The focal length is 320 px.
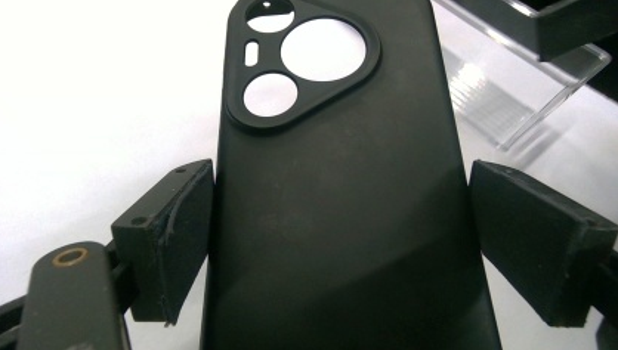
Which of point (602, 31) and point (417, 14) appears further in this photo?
point (602, 31)

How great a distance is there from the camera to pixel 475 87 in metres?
0.328

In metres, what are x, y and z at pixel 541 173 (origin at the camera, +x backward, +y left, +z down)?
(-0.271, -0.197, -0.001)

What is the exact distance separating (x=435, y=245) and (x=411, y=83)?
48mm

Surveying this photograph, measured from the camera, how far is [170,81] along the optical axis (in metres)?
0.238

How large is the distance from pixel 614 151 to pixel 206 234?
40.2 centimetres

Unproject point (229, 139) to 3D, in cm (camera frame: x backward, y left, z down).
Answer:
(-8.8, 2.2, -1.0)

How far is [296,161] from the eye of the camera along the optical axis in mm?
83

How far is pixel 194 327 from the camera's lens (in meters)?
0.146

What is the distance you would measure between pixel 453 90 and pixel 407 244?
28.5cm

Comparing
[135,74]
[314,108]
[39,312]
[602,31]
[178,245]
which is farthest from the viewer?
[135,74]

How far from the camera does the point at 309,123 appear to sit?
0.088 m

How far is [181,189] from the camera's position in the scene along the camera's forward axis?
7.2 cm

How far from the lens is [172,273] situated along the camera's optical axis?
6.7 cm

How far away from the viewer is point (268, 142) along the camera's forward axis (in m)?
0.086

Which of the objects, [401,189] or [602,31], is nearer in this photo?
[401,189]

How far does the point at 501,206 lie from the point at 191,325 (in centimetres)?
13.7
